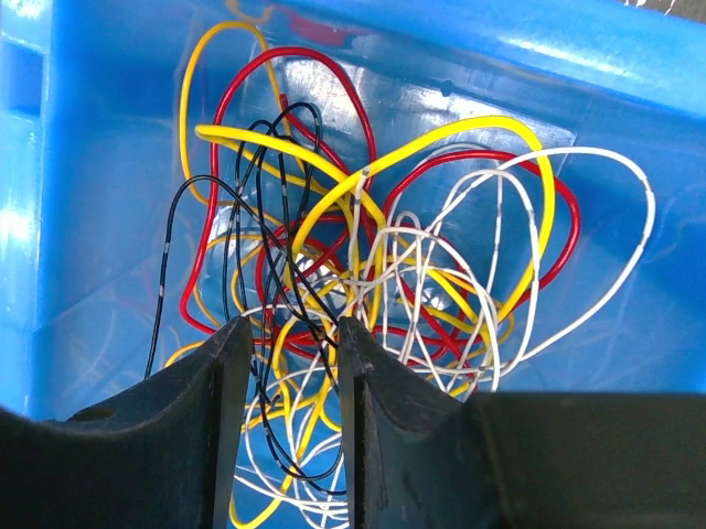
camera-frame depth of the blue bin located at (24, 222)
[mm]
approximately 91mm
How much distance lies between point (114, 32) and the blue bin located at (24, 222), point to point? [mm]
approximately 42mm
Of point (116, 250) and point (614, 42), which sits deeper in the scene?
point (116, 250)
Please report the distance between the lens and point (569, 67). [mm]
approximately 76mm
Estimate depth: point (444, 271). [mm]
approximately 172mm
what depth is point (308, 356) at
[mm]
approximately 210mm
